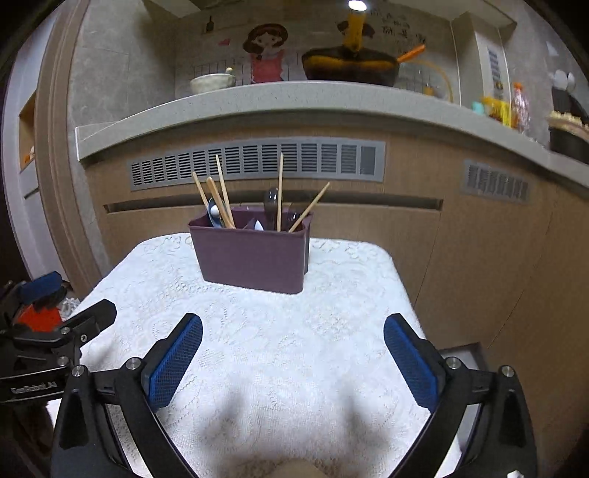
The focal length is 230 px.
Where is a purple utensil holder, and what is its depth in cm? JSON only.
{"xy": [271, 261], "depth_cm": 32.0}
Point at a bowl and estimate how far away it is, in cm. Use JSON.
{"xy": [211, 82], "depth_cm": 39.0}
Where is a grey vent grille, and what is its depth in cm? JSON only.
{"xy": [322, 158], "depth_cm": 40.0}
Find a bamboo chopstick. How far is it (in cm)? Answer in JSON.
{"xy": [313, 203], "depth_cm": 33.0}
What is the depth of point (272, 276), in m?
0.333
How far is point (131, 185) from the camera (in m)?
0.449
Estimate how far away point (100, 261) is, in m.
0.528
